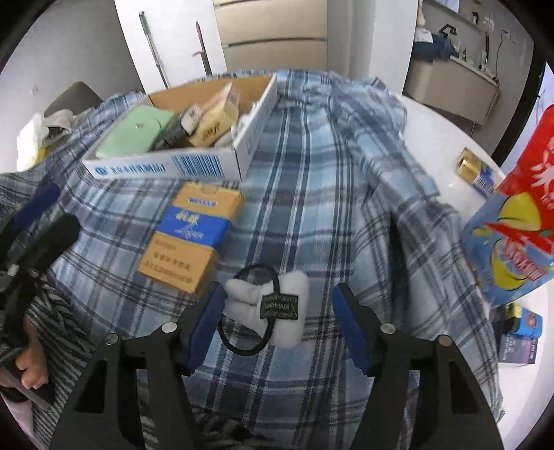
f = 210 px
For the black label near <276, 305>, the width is 1.4 centimeters.
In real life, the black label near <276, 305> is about 2.0 centimeters long.
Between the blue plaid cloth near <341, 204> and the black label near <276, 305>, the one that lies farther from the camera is the blue plaid cloth.
